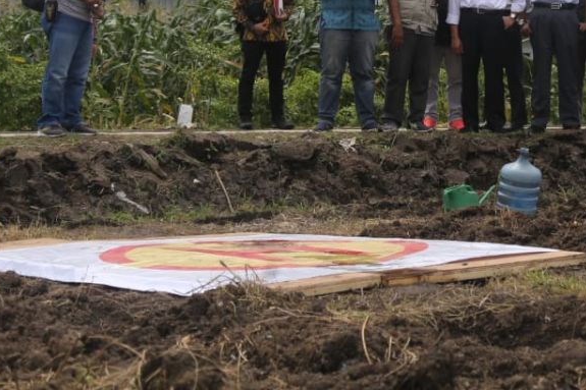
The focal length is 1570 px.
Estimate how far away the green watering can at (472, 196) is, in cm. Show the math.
Edge pixels: (442, 200), (495, 192)
Physical size ≈ 36.6 cm
Size in the image = √((495 - 442)² + (200 - 192)²) = 54 px
Depth = focal length × physical size / size in the image = 1570 × 36.6 / 54 = 1064.1 cm
